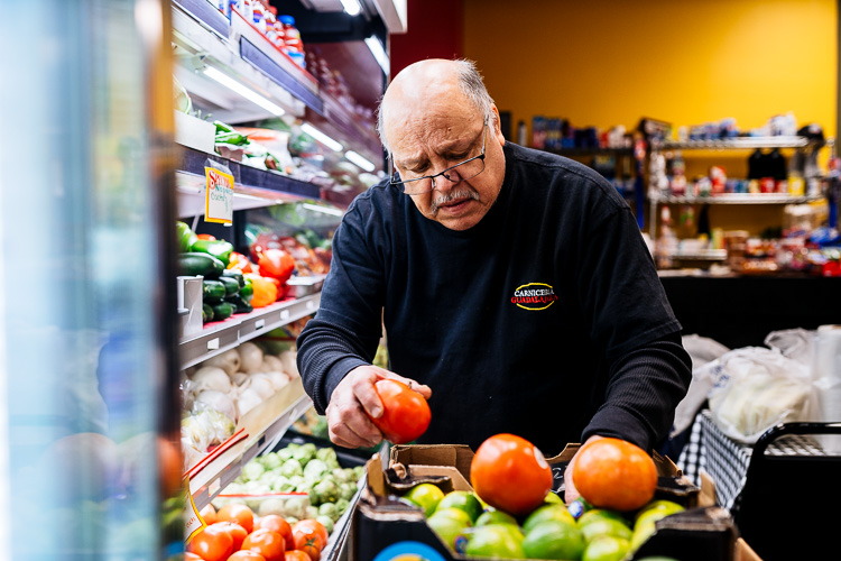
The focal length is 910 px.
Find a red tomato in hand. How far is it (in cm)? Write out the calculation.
Pixel: (615, 475)
Edges: (574, 463), (656, 486)
Size in pixels = √((656 - 574)² + (486 - 463)²) = 85 px
Actual size ≈ 8.5 cm
Distance from the camera = focal length · actual size / size in pixels = 910 · 8.5 / 85 = 91.0 cm
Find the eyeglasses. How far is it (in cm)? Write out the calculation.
Pixel: (447, 173)
Edges: (396, 186), (483, 157)
Size in pixels = √((483 - 396)² + (186 - 157)²) = 92 px
Actual size ≈ 13.7 cm
Distance from the camera = focal length · actual size / size in pixels = 910 · 13.7 / 92 = 135.5 cm
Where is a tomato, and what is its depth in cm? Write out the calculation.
Pixel: (510, 474)
Edges: (479, 448), (543, 500)
Size in pixels = √((543 - 479)² + (500 - 448)²) = 82 px
Actual size ≈ 8.4 cm
Distance from the camera = focal length · actual size / size in pixels = 910 · 8.4 / 82 = 93.2 cm
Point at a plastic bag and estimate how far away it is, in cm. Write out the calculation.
Pixel: (759, 392)
Edges: (709, 399), (811, 383)
Size in pixels = √((811 - 709)² + (399 - 383)²) = 103 px
Actual size ≈ 23.3 cm
Distance from the camera = focal length · actual size / size in pixels = 910 · 23.3 / 103 = 205.9 cm
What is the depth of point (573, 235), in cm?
140.6
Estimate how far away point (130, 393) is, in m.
0.744
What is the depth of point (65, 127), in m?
0.741
